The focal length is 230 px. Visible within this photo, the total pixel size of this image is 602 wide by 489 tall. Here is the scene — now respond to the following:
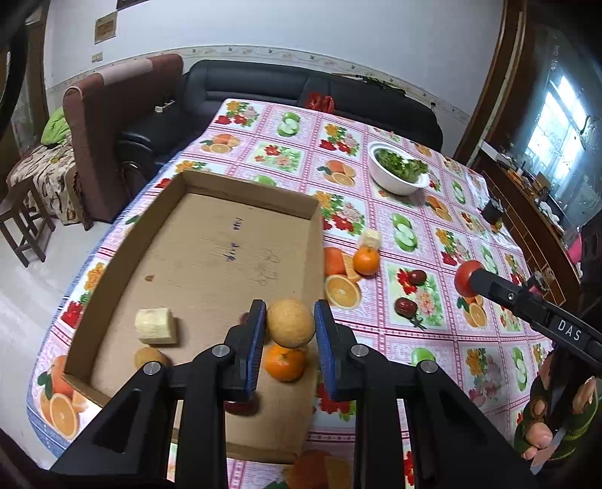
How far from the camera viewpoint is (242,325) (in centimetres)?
9.7

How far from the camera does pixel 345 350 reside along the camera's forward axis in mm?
82

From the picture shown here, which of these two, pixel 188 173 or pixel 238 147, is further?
pixel 238 147

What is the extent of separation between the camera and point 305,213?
1.069 feet

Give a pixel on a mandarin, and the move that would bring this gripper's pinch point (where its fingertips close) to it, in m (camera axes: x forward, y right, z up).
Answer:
(284, 362), offset (0.039, -0.003, -0.057)

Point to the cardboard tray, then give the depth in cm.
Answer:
(211,240), 27.1 cm

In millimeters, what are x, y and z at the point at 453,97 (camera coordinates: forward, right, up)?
(1206, 1311, 1191)

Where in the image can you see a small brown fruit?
[150,357]

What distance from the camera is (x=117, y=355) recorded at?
0.158 m

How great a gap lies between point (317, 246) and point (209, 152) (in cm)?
29.3

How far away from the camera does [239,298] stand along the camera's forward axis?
0.230m

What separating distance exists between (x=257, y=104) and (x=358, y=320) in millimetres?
527

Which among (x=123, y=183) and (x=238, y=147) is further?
(x=123, y=183)

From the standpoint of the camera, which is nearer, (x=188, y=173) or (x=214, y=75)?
(x=188, y=173)

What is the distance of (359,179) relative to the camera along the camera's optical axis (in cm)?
44.3

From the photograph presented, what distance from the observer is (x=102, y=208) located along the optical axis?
3.530ft

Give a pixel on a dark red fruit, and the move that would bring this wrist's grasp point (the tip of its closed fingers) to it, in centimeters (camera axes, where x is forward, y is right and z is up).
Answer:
[240,406], offset (1.6, -3.7, -9.0)

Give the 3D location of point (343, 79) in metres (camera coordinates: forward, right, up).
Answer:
(1.223, 0.360, 1.112)

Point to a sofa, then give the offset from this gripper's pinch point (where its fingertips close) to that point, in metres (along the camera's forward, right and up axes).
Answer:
(301, 90), offset (1.085, 0.075, 1.018)

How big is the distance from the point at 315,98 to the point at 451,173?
3.179 feet

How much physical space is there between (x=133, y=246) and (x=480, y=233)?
670mm

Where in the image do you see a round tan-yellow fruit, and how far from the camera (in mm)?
(290,322), 109 mm

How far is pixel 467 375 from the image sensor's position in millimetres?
202
